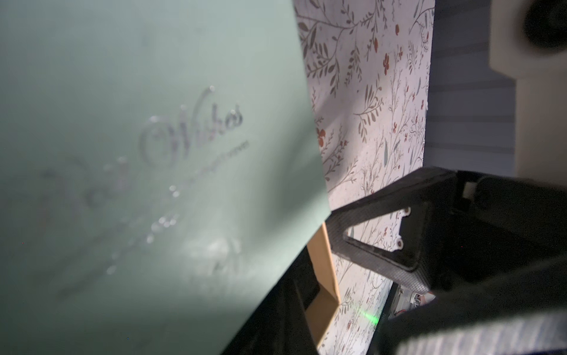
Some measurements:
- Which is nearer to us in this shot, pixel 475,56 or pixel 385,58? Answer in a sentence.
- That would be pixel 385,58.
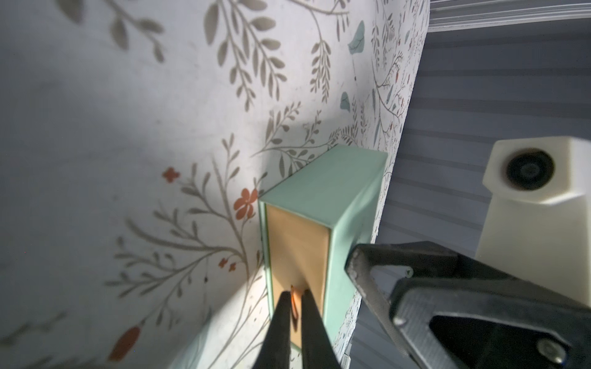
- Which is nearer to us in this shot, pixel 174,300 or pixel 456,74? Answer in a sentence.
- That would be pixel 174,300.
